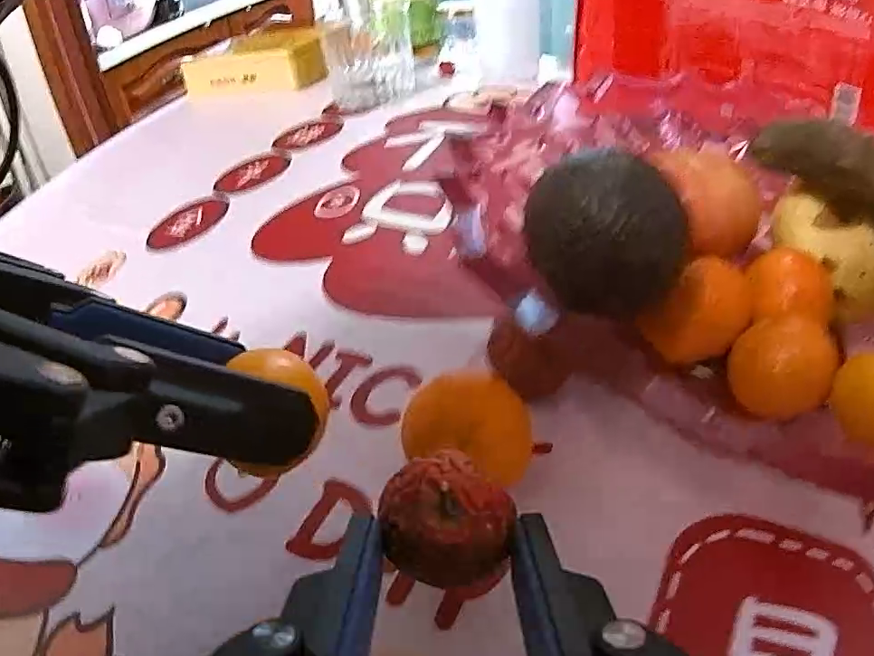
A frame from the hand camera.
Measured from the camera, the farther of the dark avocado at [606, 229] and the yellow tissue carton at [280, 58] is the yellow tissue carton.
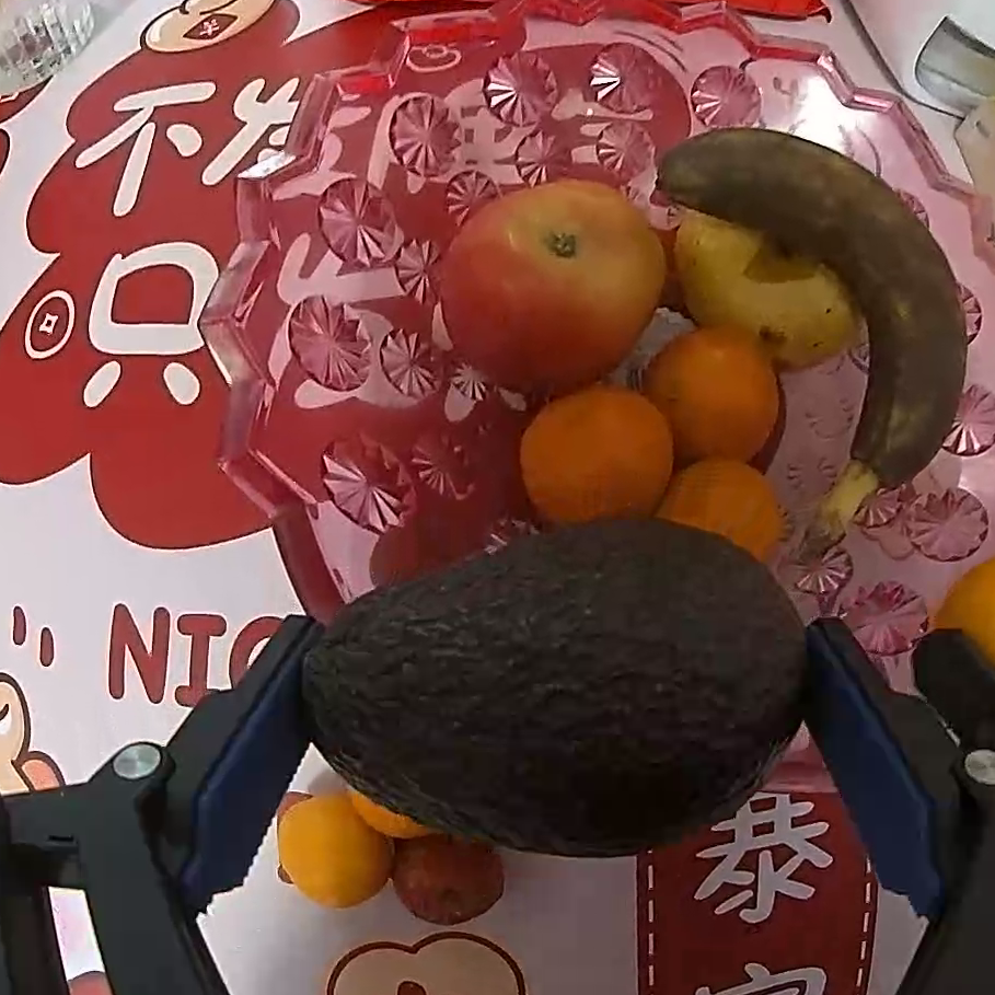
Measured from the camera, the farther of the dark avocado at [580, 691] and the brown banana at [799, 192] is the brown banana.
